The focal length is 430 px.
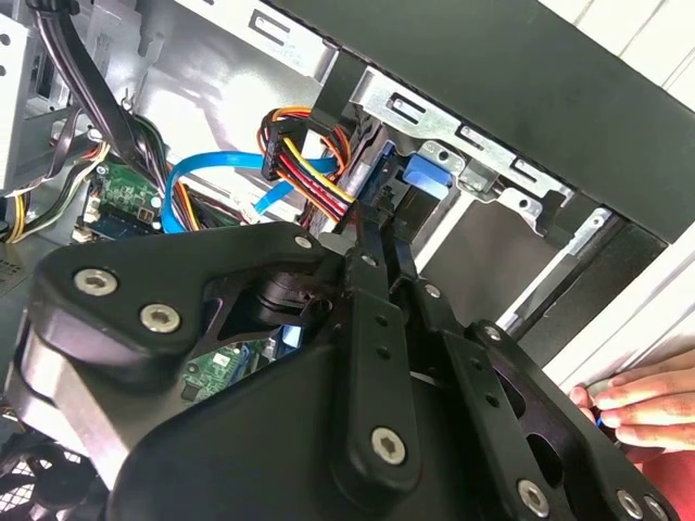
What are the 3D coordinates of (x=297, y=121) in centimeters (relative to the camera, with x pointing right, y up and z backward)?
(-1.9, 5.2, -16.5)

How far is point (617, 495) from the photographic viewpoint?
0.080m

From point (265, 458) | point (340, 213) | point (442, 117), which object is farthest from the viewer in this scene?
point (340, 213)

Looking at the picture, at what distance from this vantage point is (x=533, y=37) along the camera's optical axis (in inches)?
4.75

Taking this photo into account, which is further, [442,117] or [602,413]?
[602,413]

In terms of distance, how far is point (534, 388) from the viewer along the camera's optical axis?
104 mm

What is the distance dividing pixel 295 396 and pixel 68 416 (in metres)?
0.038

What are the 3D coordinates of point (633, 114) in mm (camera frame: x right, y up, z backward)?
(88, 44, -130)

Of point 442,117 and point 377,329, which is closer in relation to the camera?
point 377,329

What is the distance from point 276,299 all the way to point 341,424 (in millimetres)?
53

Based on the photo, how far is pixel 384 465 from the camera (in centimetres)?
6.1

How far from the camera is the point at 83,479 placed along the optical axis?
1.105 ft

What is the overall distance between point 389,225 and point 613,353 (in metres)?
0.349

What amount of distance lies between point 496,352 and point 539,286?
0.066m

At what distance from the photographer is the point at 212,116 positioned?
0.998 feet

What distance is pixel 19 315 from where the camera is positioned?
1.048 ft

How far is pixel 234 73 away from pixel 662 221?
26.0cm

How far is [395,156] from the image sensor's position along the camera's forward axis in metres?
0.162

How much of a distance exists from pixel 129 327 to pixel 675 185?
163mm

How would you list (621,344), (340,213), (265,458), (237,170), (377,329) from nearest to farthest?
1. (265,458)
2. (377,329)
3. (340,213)
4. (237,170)
5. (621,344)

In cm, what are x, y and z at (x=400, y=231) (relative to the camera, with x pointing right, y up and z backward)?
(1.9, 0.9, -15.5)

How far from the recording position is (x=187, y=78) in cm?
29.2

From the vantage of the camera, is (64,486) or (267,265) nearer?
(267,265)
